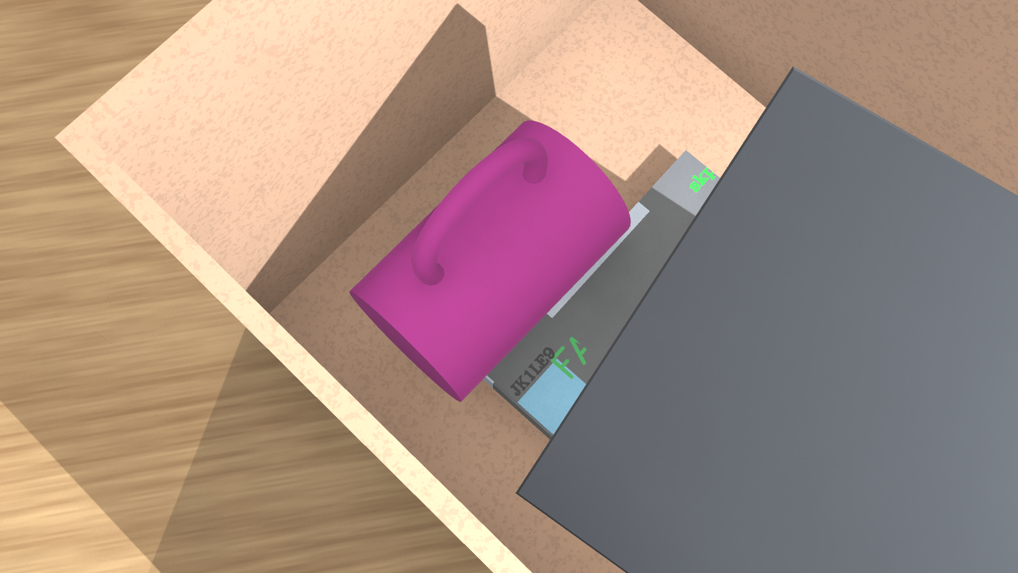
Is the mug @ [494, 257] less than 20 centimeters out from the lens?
No.

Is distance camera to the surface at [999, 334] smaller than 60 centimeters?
Yes.

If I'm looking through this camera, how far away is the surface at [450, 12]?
39.5 centimeters.

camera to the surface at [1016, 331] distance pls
26.6 centimeters.

